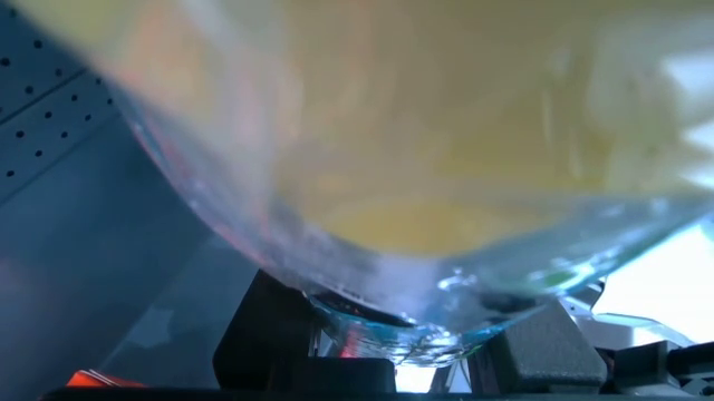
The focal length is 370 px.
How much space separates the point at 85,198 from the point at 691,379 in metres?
0.52

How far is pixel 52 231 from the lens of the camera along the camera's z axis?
27.5cm

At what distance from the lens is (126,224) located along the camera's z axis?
0.29m

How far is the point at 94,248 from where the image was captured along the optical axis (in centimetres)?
27.7

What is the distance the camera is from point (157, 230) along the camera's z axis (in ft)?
0.97

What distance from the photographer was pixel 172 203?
31.4 cm

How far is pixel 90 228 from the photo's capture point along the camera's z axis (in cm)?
28.3

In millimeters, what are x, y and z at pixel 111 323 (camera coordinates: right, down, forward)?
(-170, 82, 256)

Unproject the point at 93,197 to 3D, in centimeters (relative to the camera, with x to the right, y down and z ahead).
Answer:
(-20.9, -0.5, 29.4)

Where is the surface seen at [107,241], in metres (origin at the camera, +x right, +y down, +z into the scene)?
(-0.189, 0.028, 0.282)

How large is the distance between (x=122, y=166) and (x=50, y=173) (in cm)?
4.8

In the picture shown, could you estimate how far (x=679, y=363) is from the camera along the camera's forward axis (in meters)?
0.32

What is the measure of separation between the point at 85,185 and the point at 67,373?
141mm

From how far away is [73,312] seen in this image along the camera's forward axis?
25.3 centimetres

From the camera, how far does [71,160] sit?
299 millimetres

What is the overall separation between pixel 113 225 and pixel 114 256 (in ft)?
0.09

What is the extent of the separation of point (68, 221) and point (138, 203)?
4.8 cm
